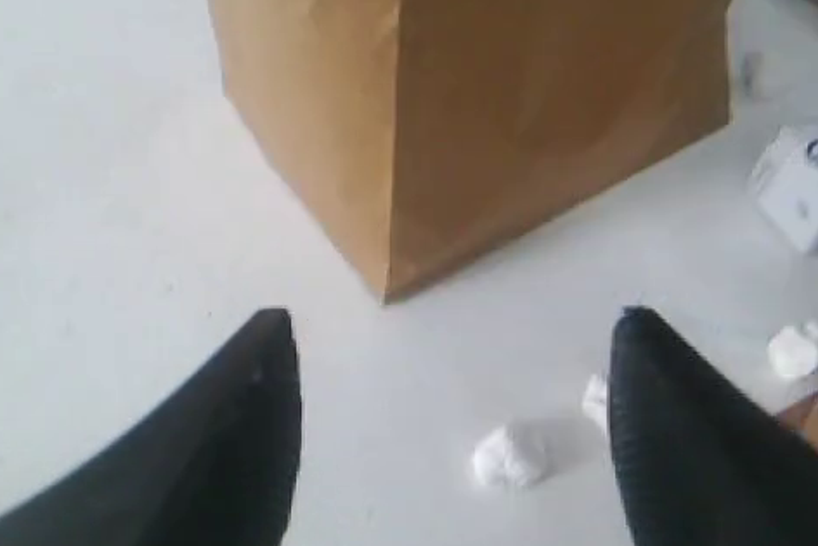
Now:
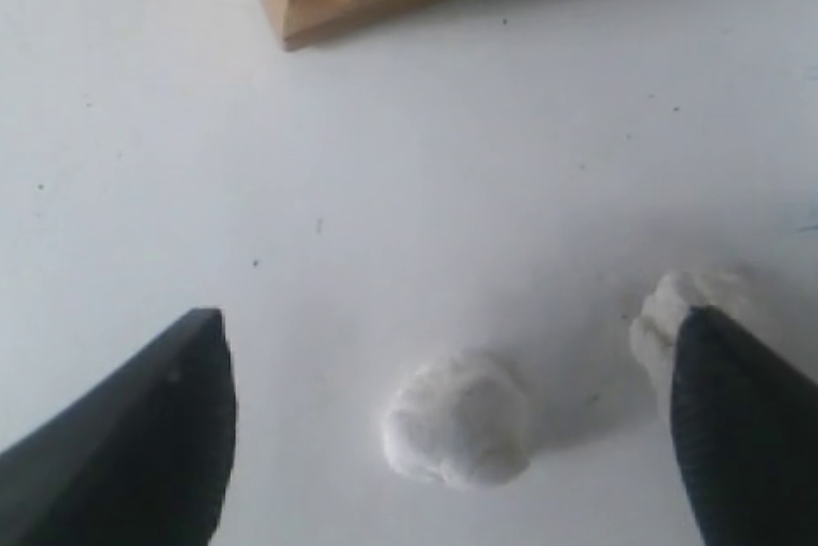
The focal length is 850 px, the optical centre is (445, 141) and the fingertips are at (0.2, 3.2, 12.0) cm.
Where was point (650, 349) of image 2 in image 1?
[594, 408]
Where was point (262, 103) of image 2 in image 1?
[376, 333]
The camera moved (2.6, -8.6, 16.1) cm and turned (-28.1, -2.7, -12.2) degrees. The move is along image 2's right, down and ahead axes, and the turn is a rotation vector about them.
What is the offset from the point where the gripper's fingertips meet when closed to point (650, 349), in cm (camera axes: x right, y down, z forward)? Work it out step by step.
Match in image 1: (594, 408)
Lens distortion: small
Without the rotation = (594, 408) rotated by (28.1, 2.7, 12.2) degrees = (616, 14)
Disparity in y = 14 - 349 = -335 px
Pixels from centre = 14 - 141 = -127 px
Depth = (focal length * move down - pixels from centre * move ahead) / disparity = (850 * (-8.6) - (-127) * 16.1) / (-335) = (-7310 - (-2044.7)) / (-335) = -5265.3 / (-335) = 15.7 cm
Right of the camera = (x - centre x) * depth / focal length = (650 - 445) * 15.7 / 850 = 3.8 cm
Down from the camera = (y - centre y) * depth / focal length = (349 - 141) * 15.7 / 850 = 3.8 cm
Offset = (right, down, depth) - fingertips = (3.8, 3.8, 15.7) - (0.2, 3.2, 12.0) = (3.6, 0.6, 3.7) cm
If I closed now, would that point be between the fingertips? no
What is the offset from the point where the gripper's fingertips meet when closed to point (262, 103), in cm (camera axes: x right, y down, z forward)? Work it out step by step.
Match in image 1: (376, 333)
Lens distortion: small
Without the rotation = (376, 333) rotated by (28.1, 2.7, 12.2) degrees = (422, -105)
Disparity in y = -105 - 103 = -208 px
Pixels from centre = -105 - 141 = -246 px
Depth = (focal length * move down - pixels from centre * move ahead) / disparity = (850 * (-8.6) - (-246) * 16.1) / (-208) = (-7310 - (-3960.6)) / (-208) = -3349.4 / (-208) = 16.1 cm
Right of the camera = (x - centre x) * depth / focal length = (262 - 445) * 16.1 / 850 = -3.5 cm
Down from the camera = (y - centre y) * depth / focal length = (103 - 141) * 16.1 / 850 = -0.7 cm
Offset = (right, down, depth) - fingertips = (-3.5, -0.7, 16.1) - (0.2, 3.2, 12.0) = (-3.7, -3.9, 4.1) cm
If I closed now, would that point be between the fingertips? no
